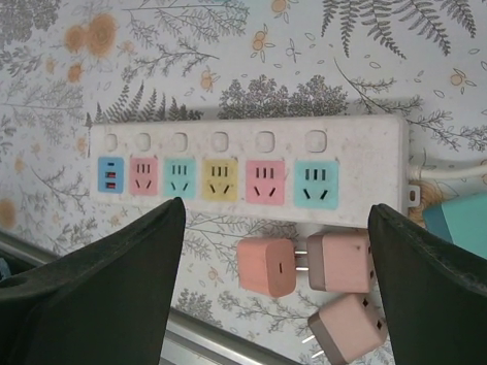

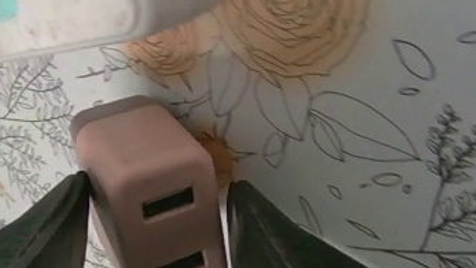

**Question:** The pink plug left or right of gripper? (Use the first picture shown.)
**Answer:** right

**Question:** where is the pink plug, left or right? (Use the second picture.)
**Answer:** left

